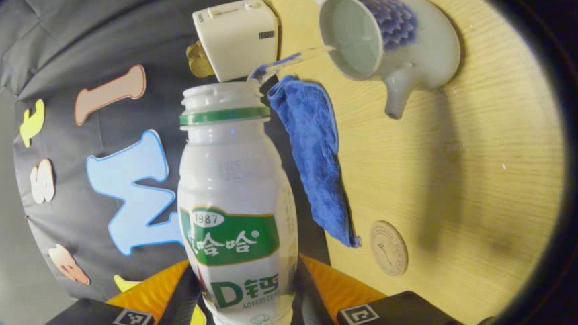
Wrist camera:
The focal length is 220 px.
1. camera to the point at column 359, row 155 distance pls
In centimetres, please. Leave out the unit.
31.7
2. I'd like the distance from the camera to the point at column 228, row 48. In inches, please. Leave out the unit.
15.7
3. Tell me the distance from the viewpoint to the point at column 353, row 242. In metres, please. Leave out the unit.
0.418
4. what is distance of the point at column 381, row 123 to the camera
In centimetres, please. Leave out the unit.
23.5
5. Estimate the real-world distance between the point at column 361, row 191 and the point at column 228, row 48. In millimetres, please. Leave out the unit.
421
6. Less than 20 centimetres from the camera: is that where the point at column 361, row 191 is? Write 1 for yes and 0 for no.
0
